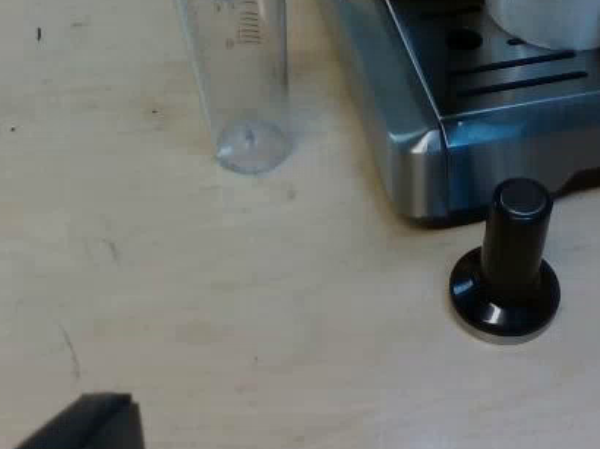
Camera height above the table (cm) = 32
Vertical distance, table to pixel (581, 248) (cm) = 0
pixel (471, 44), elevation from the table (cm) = 5
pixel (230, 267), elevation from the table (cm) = 0
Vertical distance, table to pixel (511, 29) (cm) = 6
